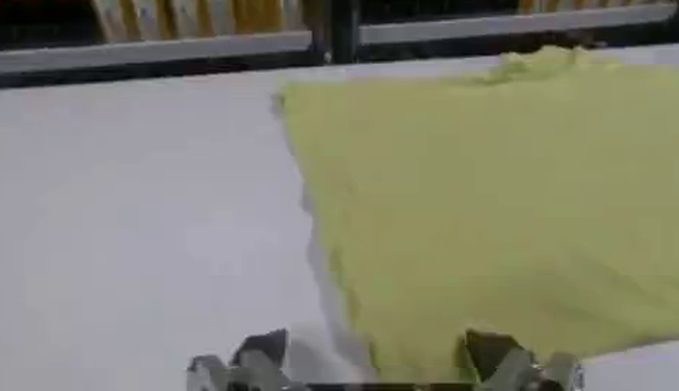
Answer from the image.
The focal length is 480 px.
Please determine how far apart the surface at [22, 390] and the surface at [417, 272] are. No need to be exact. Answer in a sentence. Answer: A straight line from the surface at [22, 390] to the surface at [417, 272] would be 8 inches long.
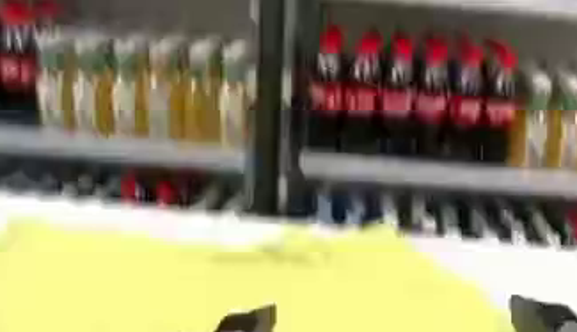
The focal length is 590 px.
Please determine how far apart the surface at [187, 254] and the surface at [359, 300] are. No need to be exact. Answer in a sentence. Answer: A straight line from the surface at [187, 254] to the surface at [359, 300] would be 6 inches long.
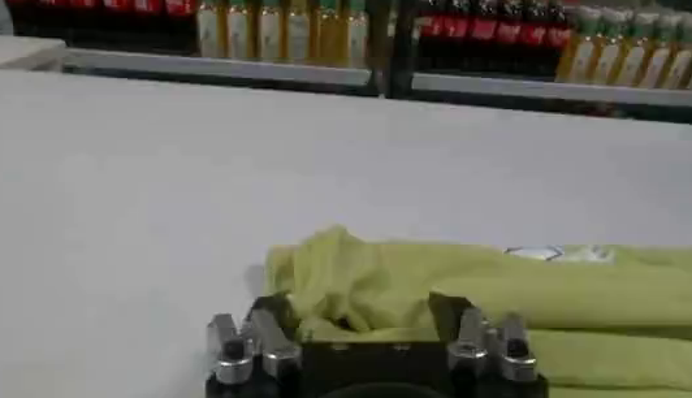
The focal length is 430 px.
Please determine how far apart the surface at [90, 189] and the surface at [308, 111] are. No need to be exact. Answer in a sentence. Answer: A straight line from the surface at [90, 189] to the surface at [308, 111] would be 11 inches long.
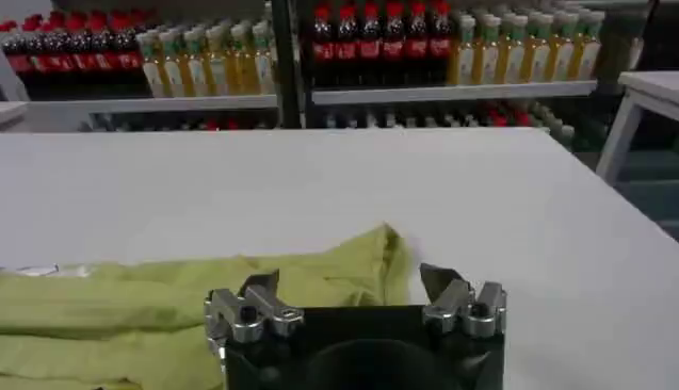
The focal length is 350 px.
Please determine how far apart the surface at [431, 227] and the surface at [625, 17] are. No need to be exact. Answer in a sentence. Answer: A straight line from the surface at [431, 227] to the surface at [625, 17] would be 41 inches long.
